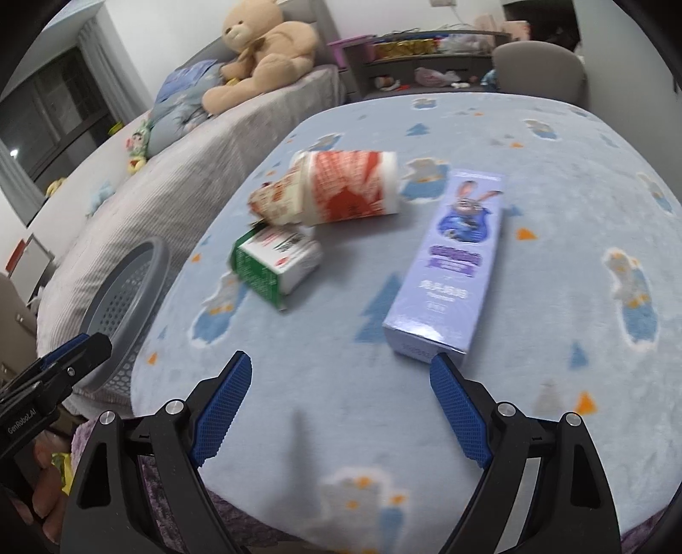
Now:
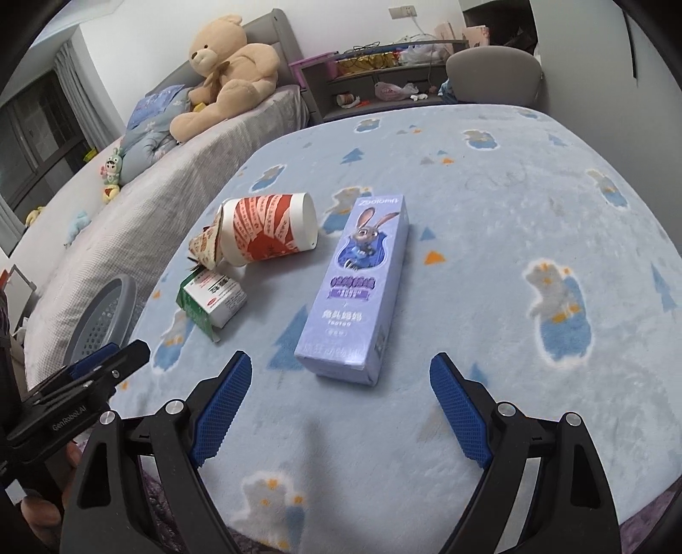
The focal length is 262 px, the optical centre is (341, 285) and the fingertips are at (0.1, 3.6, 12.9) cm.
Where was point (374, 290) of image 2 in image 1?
[479, 267]
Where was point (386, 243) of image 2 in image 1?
[491, 220]
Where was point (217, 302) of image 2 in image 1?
[290, 262]
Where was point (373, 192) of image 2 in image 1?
[451, 166]
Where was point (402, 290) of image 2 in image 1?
[498, 264]
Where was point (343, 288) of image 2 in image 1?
[444, 258]
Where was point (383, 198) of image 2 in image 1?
[483, 174]
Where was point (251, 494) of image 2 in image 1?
[332, 496]
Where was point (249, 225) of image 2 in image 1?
[334, 178]
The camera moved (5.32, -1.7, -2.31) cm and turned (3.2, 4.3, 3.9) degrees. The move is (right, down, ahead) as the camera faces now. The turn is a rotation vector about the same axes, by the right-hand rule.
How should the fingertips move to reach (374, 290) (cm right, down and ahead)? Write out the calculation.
Match in image 1: (479, 267)
Lens distortion: too large to triangulate
Depth by eye ~ 15.6 cm
Right of the camera = (x - centre x) * depth / focal length = (374 - 341) * 15.6 / 262 = 2.0 cm
Down from the camera = (y - centre y) * depth / focal length = (290 - 285) * 15.6 / 262 = 0.3 cm
From the fingertips = (right, down, depth) - fingertips = (2.0, 0.3, 15.6) - (0.1, 3.6, 12.9) = (1.9, -3.3, 2.7) cm
Is that point where the fingertips would close? no
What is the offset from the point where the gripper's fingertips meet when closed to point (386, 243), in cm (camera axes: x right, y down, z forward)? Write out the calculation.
Match in image 1: (491, 220)
Lens distortion: too large to triangulate
Depth by eye ~ 17.8 cm
Right of the camera = (x - centre x) * depth / focal length = (386 - 341) * 17.8 / 262 = 3.1 cm
Down from the camera = (y - centre y) * depth / focal length = (243 - 285) * 17.8 / 262 = -2.9 cm
From the fingertips = (right, down, depth) - fingertips = (3.1, -2.9, 17.8) - (0.1, 3.6, 12.9) = (3.0, -6.5, 4.9) cm
Is that point where the fingertips would close? no
